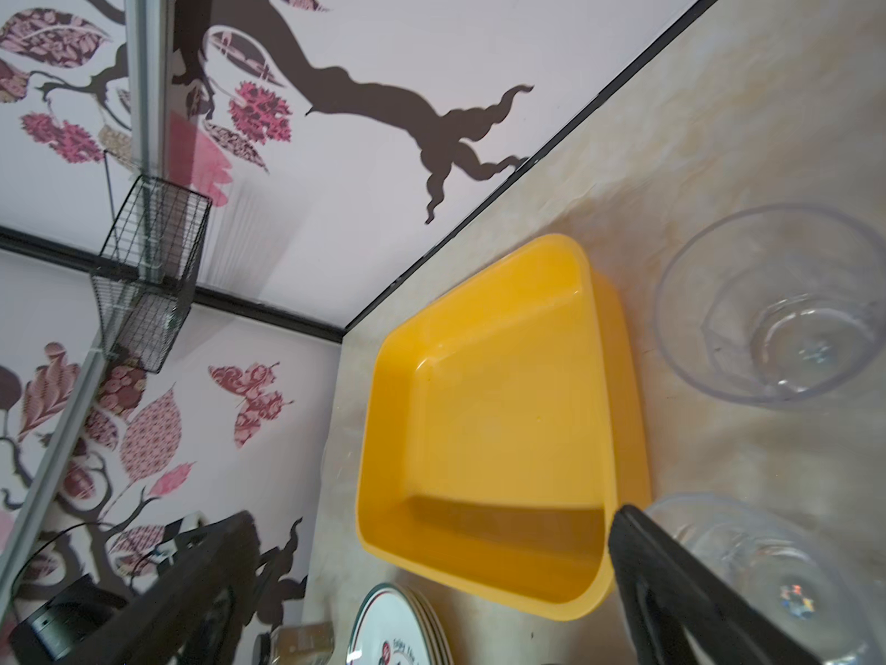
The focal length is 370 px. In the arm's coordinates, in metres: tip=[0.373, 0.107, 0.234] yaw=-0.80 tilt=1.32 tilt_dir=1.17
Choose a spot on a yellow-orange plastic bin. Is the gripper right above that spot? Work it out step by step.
Yellow-orange plastic bin: pixel (505, 463)
Where the gripper would land: (774, 567)
Offset right in the image ≈ -0.180 m
Offset up in the image ≈ 0.093 m
Image right, in the arm's axes = (cos(yaw), sin(yaw)) = (cos(-0.80), sin(-0.80)) = (0.697, -0.717)
Image up, in the arm's axes = (-sin(yaw), cos(yaw)) = (0.717, 0.697)
Move = offset right × image right + offset up × image up = -0.180 × (0.697, -0.717) + 0.093 × (0.717, 0.697) = (-0.059, 0.194) m
Goal = tip + move = (0.373, 0.107) + (-0.059, 0.194) = (0.314, 0.301) m
Length of the move = √((-0.059)² + 0.194²) = 0.203 m
Lined up (within 0.02 m)? 0.203 ≥ 0.02, so no
